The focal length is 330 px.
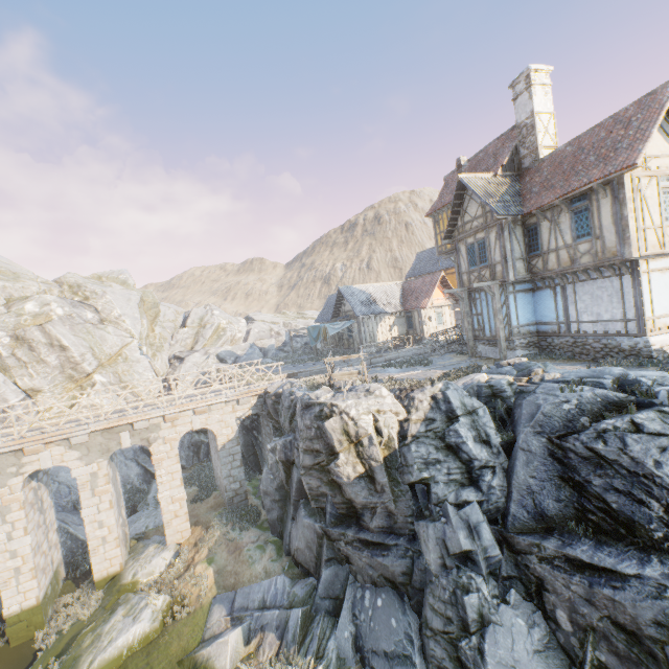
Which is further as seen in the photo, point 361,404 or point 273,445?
point 273,445

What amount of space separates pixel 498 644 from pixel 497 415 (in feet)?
20.1

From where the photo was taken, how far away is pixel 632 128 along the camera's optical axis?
12.4 metres

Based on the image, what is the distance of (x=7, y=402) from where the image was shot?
2325 centimetres

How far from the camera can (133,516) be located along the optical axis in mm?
21766

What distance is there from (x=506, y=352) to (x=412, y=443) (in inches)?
362

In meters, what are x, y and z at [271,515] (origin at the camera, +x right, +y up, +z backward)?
(-3.01, -8.63, -15.92)

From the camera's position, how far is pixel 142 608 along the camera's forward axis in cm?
1270

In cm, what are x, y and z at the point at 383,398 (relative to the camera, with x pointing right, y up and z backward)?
(173, -229, -1192)

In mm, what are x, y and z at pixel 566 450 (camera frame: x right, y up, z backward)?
(6457, -3221, -9328)

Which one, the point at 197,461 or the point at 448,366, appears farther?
the point at 197,461

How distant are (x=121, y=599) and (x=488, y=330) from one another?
69.8 feet

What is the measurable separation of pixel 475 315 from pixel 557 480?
11.6 m

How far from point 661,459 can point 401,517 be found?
695cm

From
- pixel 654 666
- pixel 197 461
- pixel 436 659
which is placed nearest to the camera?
pixel 654 666

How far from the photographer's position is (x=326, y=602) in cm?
1172

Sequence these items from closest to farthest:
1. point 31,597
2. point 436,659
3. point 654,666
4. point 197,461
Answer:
point 654,666
point 436,659
point 31,597
point 197,461

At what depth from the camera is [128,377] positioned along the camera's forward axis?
30844 mm

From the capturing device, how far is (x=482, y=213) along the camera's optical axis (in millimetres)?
17469

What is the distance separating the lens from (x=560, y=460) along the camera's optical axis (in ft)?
30.8

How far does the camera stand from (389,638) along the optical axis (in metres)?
9.98

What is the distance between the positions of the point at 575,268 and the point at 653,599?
37.9ft

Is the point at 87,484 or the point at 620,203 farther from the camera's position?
the point at 87,484
